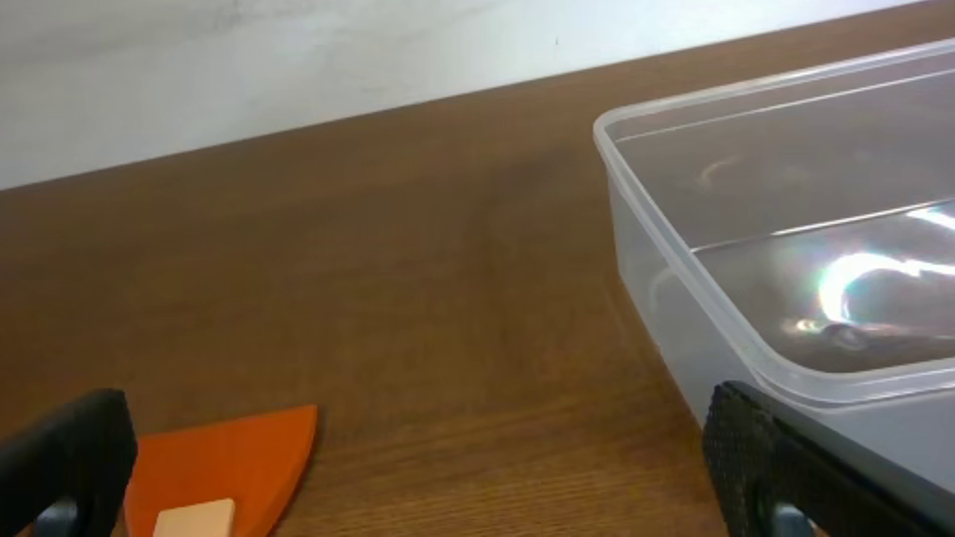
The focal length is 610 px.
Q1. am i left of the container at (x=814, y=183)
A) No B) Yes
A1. B

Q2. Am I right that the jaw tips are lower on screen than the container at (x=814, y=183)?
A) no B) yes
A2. B

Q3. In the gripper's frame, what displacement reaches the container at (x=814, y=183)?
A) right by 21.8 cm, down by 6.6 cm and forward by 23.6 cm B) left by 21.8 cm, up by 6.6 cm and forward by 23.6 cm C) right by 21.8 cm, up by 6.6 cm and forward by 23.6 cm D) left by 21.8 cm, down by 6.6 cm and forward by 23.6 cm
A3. A

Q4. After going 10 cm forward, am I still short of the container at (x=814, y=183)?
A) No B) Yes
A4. B

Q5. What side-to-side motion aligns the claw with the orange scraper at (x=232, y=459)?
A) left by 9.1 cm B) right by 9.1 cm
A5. A

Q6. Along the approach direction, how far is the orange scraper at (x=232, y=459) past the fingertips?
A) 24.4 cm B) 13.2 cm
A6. B

